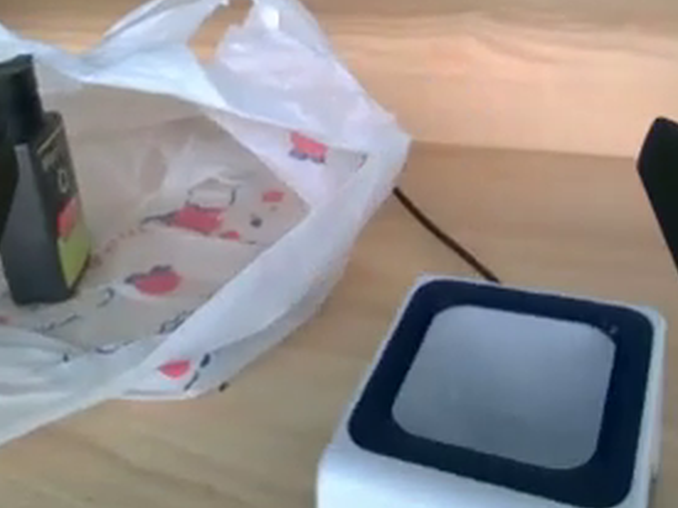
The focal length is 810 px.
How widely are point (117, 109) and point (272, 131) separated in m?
0.127

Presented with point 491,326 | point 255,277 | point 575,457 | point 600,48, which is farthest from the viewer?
point 600,48

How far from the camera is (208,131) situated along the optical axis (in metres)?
0.583

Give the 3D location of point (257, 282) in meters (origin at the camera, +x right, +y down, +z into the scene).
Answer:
(-0.038, 0.012, 0.370)

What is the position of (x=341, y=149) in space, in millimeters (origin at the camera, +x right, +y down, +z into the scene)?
(0, -61, 466)

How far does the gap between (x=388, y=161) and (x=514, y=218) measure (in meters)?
0.127

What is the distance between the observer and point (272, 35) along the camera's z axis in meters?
0.432

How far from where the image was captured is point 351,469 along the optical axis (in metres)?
0.251

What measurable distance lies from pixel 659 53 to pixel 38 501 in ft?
1.452

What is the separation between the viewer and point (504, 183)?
54.0 cm

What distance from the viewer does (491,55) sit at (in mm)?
564

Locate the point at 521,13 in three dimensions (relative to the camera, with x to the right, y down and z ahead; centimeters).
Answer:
(12.1, -16.2, 53.9)

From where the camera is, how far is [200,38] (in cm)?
46.3

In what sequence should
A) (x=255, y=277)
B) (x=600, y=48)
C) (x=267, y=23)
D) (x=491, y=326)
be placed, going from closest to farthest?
1. (x=491, y=326)
2. (x=255, y=277)
3. (x=267, y=23)
4. (x=600, y=48)

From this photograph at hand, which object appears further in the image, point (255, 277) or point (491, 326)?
point (255, 277)

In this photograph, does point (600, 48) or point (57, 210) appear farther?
point (600, 48)

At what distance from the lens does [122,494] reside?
1.080 ft

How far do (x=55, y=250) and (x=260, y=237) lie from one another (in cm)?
12.3

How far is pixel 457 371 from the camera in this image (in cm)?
28.1

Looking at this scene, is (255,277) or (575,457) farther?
(255,277)

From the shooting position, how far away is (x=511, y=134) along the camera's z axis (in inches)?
23.14

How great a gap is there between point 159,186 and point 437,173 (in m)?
0.197

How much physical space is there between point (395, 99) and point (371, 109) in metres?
0.196
